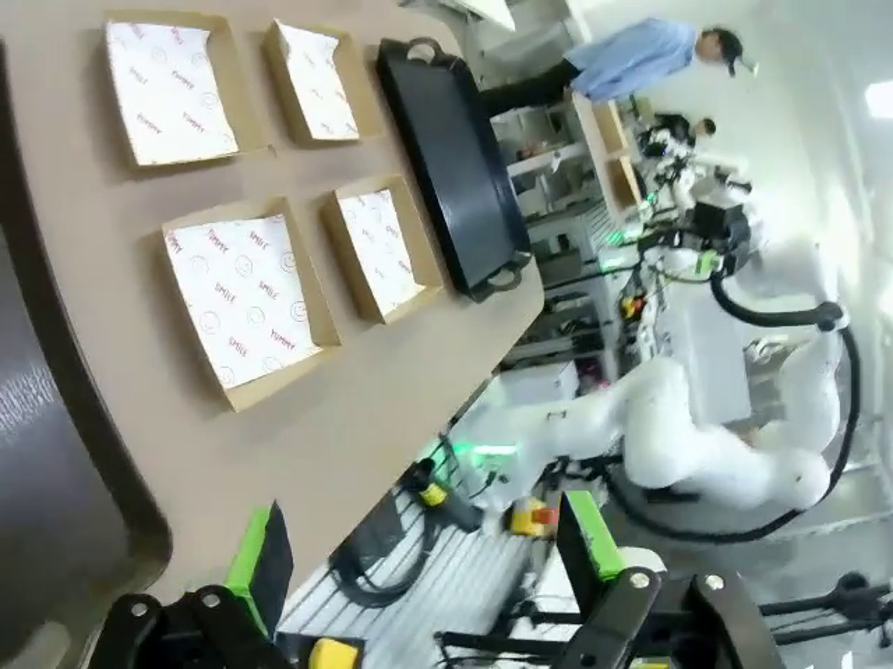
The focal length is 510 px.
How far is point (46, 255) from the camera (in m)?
0.231
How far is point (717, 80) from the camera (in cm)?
345.0
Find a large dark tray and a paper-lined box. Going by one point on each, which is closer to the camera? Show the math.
Large dark tray: at (433, 96), depth ≈ 71.1 cm
Paper-lined box: at (377, 229), depth ≈ 57.1 cm
Comparison: 57.1 < 71.1
Answer: paper-lined box
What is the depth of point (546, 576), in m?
1.040
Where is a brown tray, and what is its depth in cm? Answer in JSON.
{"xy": [85, 535], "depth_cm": 24.6}
